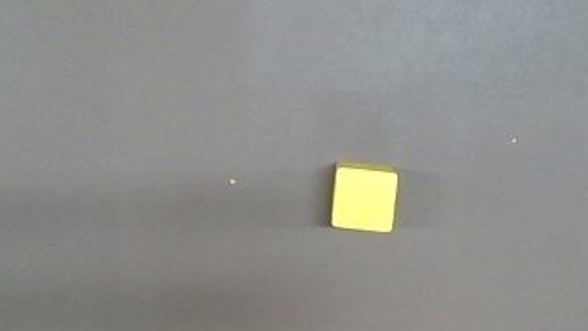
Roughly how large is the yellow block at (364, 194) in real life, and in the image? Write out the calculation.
Actual size ~ 5.2 cm
Edge pixels: (361, 231), (367, 167)
Apparent size = sqrt((367 - 361)**2 + (231 - 167)**2) = 64 px
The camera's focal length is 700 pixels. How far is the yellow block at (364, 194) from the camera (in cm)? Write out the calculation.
Distance = focal length * actual size / apparent size = 700 * 5.2 / 64 = 56.9 cm
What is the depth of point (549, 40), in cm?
58.1
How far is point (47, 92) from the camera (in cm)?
60.7
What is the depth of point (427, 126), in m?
0.599
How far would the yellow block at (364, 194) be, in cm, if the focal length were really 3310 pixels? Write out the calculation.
Distance = focal length * actual size / apparent size = 3310 * 5.2 / 64 = 268.9 cm
